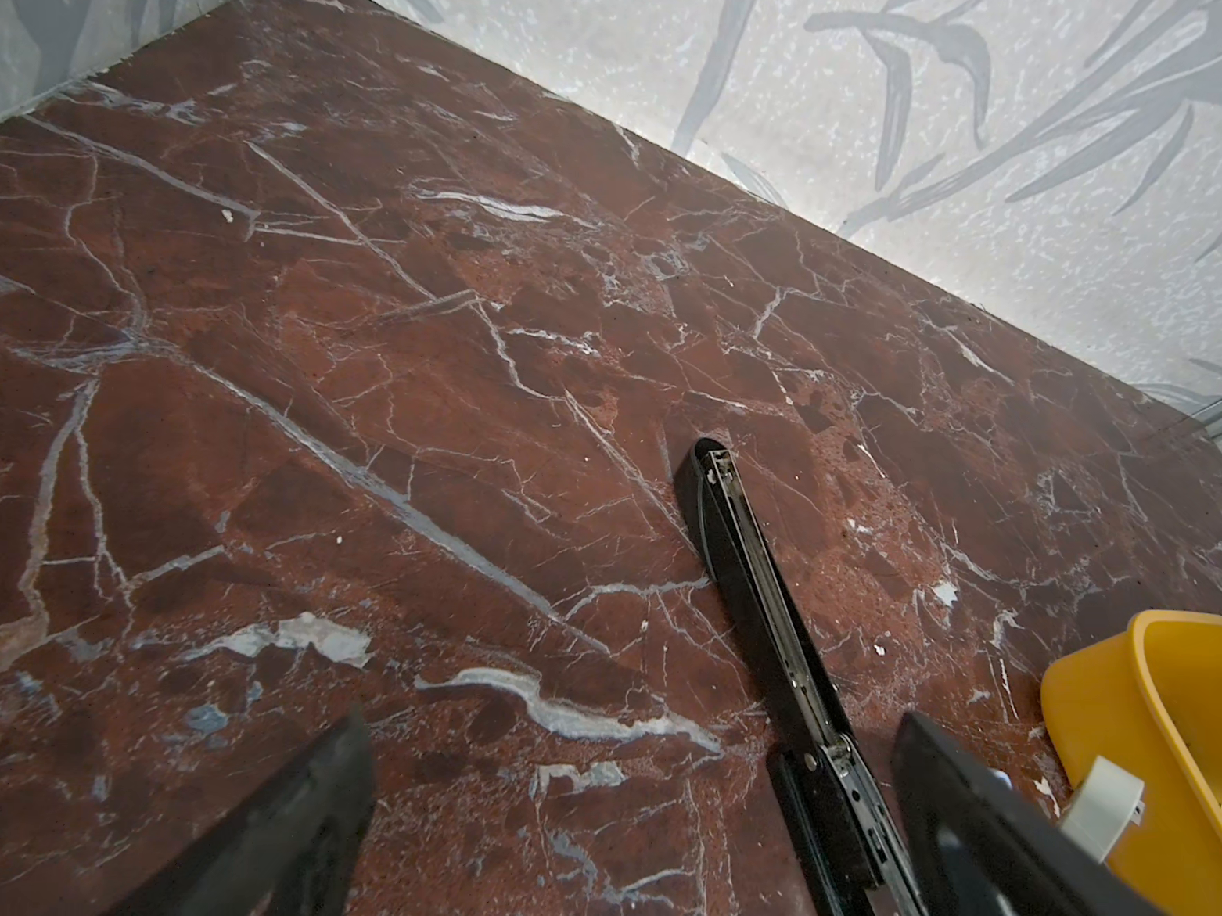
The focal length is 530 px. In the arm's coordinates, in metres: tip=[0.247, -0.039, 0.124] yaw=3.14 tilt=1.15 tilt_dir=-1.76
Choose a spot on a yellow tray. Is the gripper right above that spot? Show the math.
Yellow tray: at (1131, 689)
Spot straight below the gripper: (493, 810)
Error right in the picture ≈ 0.297 m
Error up in the picture ≈ 0.047 m
Picture right, in the arm's axes = (cos(yaw), sin(yaw)) = (cos(3.14), sin(3.14)) = (-1.000, 0.002)
Picture up, in the arm's axes = (-sin(yaw), cos(yaw)) = (-0.002, -1.000)
Move = error right * picture right + error up * picture up = 0.297 * (-1.000, 0.002) + 0.047 * (-0.002, -1.000) = (-0.297, -0.046) m
Target = tip + move = (0.247, -0.039) + (-0.297, -0.046) = (-0.050, -0.085) m
Length of the move = sqrt((-0.297)^2 + (-0.046)^2) = 0.301 m
Lined up (within 0.02 m)? 0.301 >= 0.02, so no
